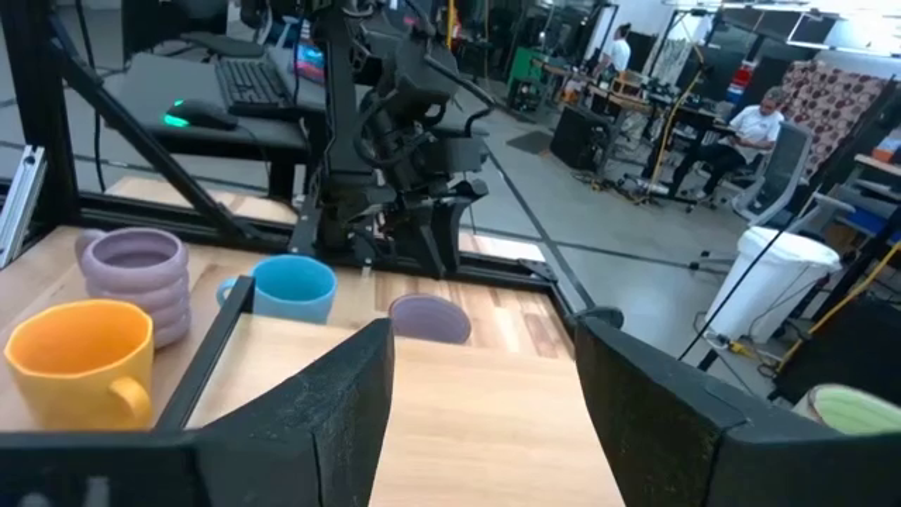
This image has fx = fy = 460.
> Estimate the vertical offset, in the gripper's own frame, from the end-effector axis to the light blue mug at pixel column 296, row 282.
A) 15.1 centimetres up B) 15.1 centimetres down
B) 15.1 centimetres down
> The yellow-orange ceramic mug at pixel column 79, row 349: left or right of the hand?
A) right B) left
B) left
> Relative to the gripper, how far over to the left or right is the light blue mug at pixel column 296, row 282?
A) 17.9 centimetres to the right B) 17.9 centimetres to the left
B) 17.9 centimetres to the left
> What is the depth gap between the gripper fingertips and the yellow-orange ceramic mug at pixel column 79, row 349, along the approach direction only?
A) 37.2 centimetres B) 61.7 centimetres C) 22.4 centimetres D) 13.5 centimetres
C) 22.4 centimetres
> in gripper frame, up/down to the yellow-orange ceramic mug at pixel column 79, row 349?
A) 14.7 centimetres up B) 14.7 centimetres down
B) 14.7 centimetres down
